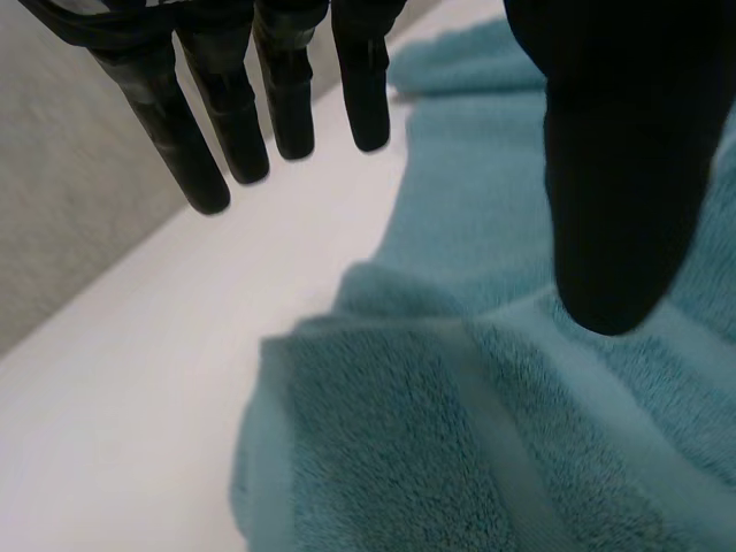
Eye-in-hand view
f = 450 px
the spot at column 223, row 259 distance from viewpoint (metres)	0.515
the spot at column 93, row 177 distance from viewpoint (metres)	0.587
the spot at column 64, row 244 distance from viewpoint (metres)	0.590
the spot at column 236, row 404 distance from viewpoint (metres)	0.377
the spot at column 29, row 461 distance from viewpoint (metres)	0.409
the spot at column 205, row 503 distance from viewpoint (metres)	0.326
